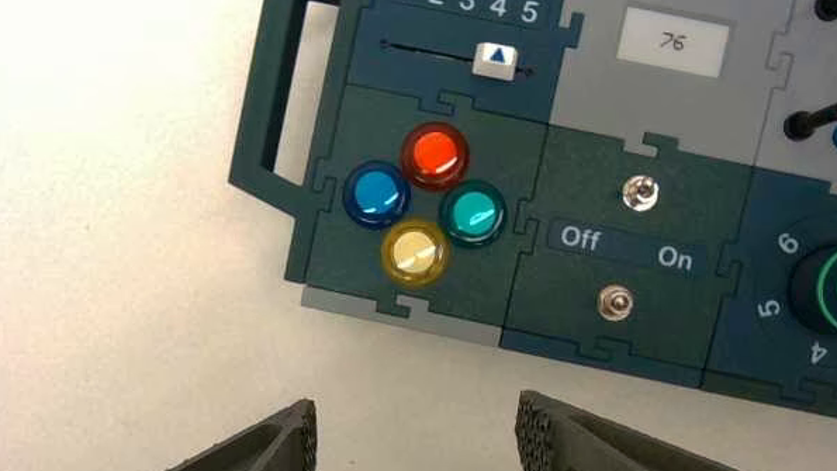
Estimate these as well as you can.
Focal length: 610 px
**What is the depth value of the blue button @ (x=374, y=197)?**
283 mm.

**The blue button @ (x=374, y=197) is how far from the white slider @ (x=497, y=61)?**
81 mm.

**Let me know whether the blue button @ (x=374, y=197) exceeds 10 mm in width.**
Yes.

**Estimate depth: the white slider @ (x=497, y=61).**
271 mm.

